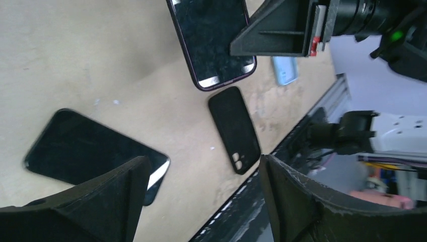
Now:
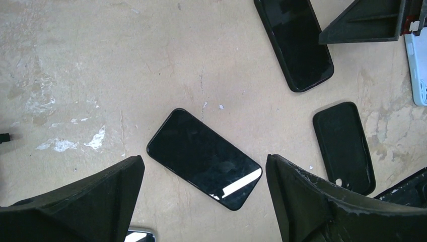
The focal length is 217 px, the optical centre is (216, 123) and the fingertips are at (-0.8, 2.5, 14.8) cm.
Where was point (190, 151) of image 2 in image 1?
[86, 155]
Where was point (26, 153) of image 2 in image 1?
out of view
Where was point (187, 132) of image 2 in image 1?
[78, 135]
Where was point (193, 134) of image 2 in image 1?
[87, 136]
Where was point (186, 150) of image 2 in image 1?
[80, 155]
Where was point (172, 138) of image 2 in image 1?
[60, 145]
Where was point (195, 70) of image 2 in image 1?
[77, 63]
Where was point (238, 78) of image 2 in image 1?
[131, 71]
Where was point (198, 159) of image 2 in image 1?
[97, 162]
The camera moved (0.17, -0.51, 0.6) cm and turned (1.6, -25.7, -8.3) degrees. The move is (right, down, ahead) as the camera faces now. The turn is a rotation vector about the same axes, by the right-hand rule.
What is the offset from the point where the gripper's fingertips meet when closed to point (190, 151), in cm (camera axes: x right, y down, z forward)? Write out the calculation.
Same point in image 1: (86, 155)
Lens distortion: small
Corrected for the turn = (86, 155) rotated by (-1.6, 25.7, 8.3) degrees = (193, 146)
Parallax in y = 146 - 151 = -5 px, too small to triangulate
Estimated depth ≈ 27.1 cm
Right of the camera = (x - centre x) * depth / focal length = (190 - 216) * 27.1 / 217 = -3.2 cm
Down from the camera = (y - centre y) * depth / focal length = (151 - 123) * 27.1 / 217 = 3.5 cm
Offset = (right, down, depth) - fingertips = (-3.2, 3.5, 27.1) - (-0.8, 2.5, 14.8) = (-2.4, 1.0, 12.3) cm
Between the fingers? no
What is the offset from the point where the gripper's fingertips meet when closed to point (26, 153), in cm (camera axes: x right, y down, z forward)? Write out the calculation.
Same point in image 1: out of view, so can't triangulate
Estimated depth ≈ 23.6 cm
Right of the camera ≈ -21.0 cm
Down from the camera ≈ 3.3 cm
Offset = (right, down, depth) - fingertips = (-21.0, 3.3, 23.6) - (-0.8, 2.5, 14.8) = (-20.2, 0.8, 8.8) cm
Between the fingers? no
